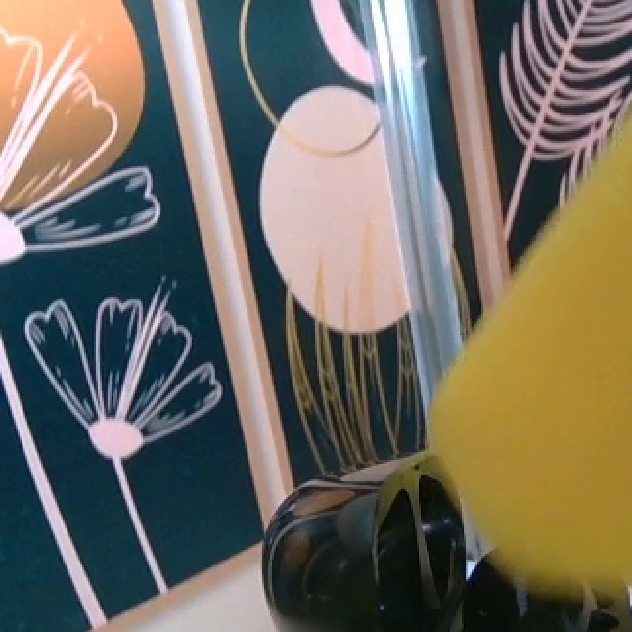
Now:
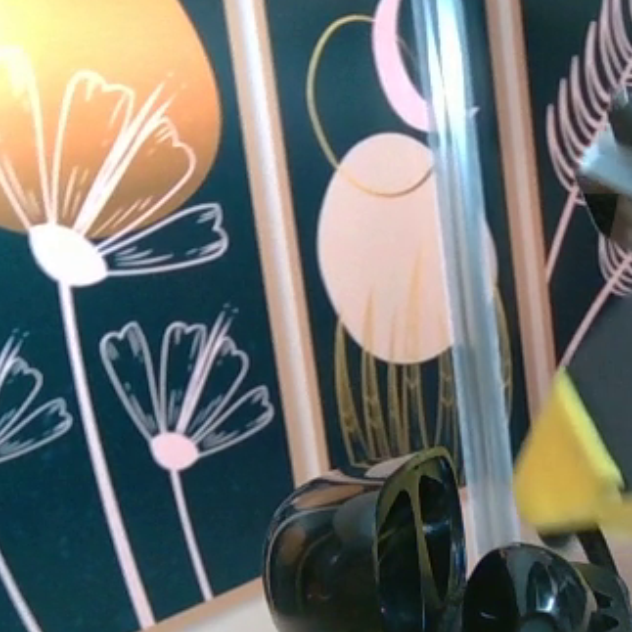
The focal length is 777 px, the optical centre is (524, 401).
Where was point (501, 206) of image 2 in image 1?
[455, 162]
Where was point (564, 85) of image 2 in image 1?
[516, 30]
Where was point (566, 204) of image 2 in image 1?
[523, 159]
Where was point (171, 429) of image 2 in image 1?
[110, 415]
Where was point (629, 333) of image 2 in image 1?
moved
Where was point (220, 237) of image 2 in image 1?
[151, 205]
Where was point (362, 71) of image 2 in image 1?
[299, 19]
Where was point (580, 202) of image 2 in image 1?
[537, 157]
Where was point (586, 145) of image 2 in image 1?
[541, 96]
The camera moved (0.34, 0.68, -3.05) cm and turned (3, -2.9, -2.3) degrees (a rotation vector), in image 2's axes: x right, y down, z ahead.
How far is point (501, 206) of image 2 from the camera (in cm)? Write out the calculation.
In image 1: (455, 162)
Lens distortion: small
With the camera's turn undone = (455, 162) rotated by (-3, 2.9, 2.3) degrees = (504, 205)
Parallax in x = 504 - 501 = 3 px, too small to triangulate
Depth by eye ~ 89.4 cm
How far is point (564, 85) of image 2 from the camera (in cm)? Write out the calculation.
In image 1: (516, 30)
Lens distortion: small
With the camera's turn undone = (516, 30) rotated by (-3, 2.9, 2.3) degrees = (569, 79)
Parallax in y = 79 - 85 = -6 px, too small to triangulate
Depth by eye ~ 82.1 cm
